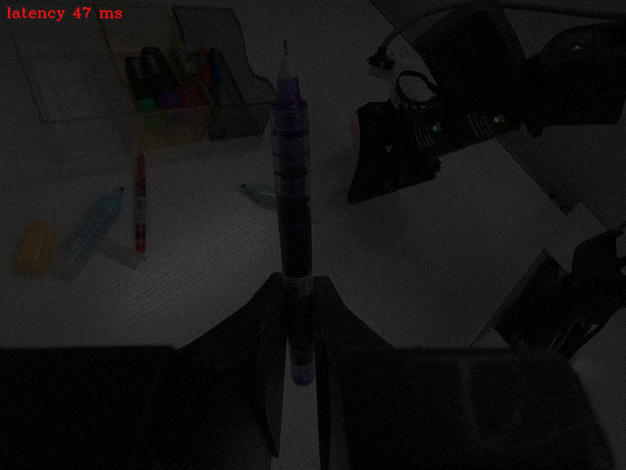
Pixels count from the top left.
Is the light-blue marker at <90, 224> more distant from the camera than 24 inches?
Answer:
no
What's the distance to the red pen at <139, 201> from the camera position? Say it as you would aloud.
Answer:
fifteen inches
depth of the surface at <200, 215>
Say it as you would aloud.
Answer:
sixteen inches
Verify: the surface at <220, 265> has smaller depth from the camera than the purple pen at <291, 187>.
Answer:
no
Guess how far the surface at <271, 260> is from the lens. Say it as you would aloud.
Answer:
seventeen inches
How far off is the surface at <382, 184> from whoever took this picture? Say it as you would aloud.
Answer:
seventeen inches
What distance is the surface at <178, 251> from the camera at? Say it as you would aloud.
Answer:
fifteen inches
